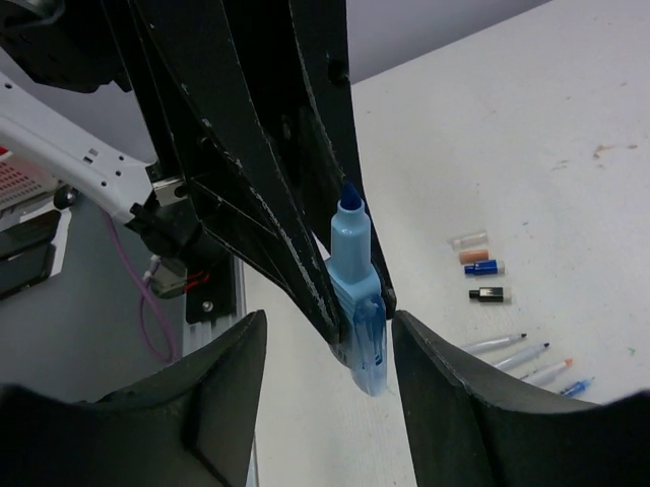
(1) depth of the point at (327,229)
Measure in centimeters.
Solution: I'd say 13.9 cm.
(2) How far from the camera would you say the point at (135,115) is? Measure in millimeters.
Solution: Around 683 mm.
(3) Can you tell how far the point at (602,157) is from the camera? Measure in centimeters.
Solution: Roughly 44.9 cm.
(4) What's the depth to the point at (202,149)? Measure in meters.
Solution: That's 0.138 m.
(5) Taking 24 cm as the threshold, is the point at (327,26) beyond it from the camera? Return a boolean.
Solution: false
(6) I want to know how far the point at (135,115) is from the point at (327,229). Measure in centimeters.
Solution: I get 67.9 cm.
